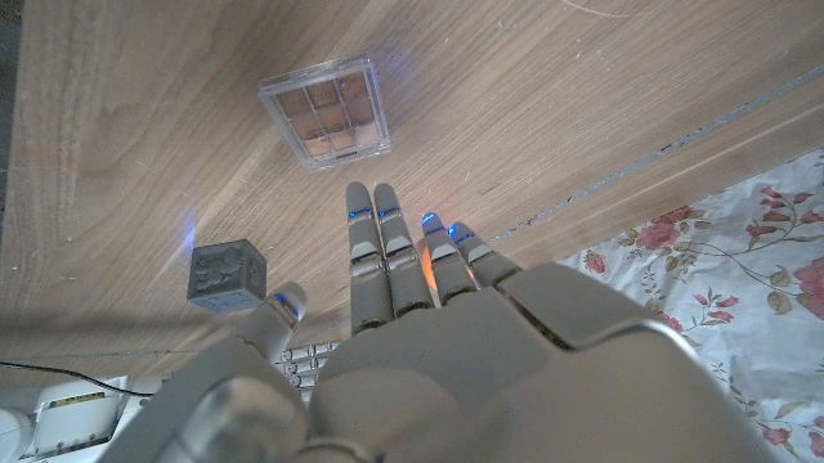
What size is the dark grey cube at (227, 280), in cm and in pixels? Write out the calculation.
Real size ≈ 7.1 cm
Edge pixels: (227, 243), (227, 313)
Size in pixels = 313 - 243 = 70 px
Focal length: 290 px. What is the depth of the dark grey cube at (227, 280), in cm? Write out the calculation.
Distance = focal length × real size / size in pixels = 290 × 7.1 / 70 = 29.4 cm
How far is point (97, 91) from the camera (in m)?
0.16
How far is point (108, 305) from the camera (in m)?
0.37
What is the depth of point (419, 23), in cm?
16.8
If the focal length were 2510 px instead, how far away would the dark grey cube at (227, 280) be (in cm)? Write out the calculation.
Distance = focal length × real size / size in pixels = 2510 × 7.1 / 70 = 254.6 cm
